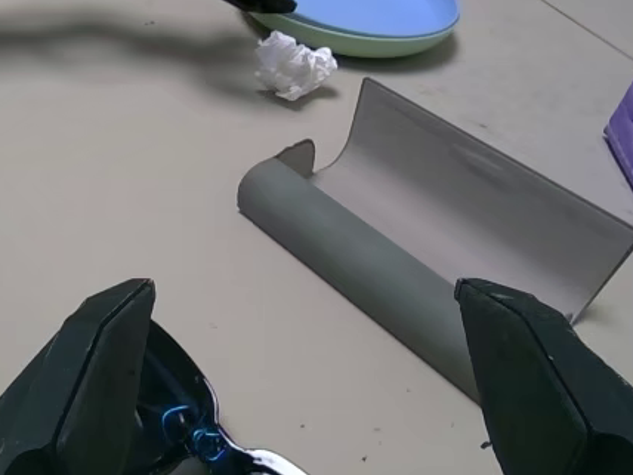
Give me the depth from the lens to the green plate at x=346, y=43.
approximately 42cm
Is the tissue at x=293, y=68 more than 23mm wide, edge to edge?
yep
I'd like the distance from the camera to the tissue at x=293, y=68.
approximately 37cm
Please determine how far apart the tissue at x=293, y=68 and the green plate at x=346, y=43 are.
approximately 7cm
